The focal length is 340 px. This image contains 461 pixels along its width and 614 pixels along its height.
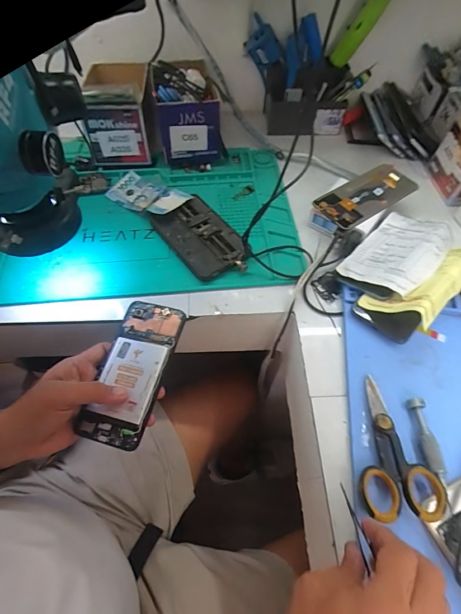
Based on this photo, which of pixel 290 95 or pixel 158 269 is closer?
pixel 158 269

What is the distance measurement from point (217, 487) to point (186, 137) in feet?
3.025

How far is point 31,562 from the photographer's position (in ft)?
0.983

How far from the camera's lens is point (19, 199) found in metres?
0.297

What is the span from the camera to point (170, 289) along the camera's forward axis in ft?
1.476

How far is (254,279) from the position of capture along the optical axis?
0.459m

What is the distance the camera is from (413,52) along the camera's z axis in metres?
0.619

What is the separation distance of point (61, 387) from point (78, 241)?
254 millimetres

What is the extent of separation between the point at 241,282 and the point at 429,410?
0.265m

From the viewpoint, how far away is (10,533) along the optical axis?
1.035ft

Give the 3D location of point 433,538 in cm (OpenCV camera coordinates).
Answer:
(18.4, 21.0, 30.5)

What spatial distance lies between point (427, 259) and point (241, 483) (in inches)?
32.71

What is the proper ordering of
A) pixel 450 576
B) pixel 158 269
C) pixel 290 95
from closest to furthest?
pixel 450 576 → pixel 158 269 → pixel 290 95

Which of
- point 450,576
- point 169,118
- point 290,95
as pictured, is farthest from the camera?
point 290,95

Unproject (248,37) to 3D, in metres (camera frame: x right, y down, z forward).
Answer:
(0.031, -0.462, 0.577)

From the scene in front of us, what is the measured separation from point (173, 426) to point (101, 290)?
0.253m

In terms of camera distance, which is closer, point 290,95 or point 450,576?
point 450,576

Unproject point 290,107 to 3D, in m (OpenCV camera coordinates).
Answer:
(0.106, -0.354, 0.596)

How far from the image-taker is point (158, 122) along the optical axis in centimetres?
55.4

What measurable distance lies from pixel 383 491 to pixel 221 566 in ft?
1.039

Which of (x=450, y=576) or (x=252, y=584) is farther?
(x=252, y=584)

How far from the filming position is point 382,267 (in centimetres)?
42.6

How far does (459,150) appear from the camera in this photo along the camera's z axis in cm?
51.7
